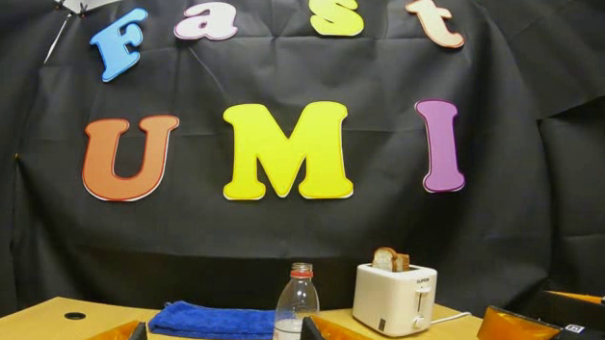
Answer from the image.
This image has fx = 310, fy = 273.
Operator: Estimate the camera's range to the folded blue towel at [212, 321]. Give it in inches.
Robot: Roughly 21.6 inches.
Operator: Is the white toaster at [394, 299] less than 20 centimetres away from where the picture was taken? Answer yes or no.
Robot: No
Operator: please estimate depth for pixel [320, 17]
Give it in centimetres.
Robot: The camera is 89.6 centimetres from pixel [320, 17].
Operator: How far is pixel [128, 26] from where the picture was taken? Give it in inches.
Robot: It's 34.7 inches away.
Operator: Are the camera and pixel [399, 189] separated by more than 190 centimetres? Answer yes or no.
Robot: No
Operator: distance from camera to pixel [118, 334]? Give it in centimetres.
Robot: Estimated at 9.8 centimetres.
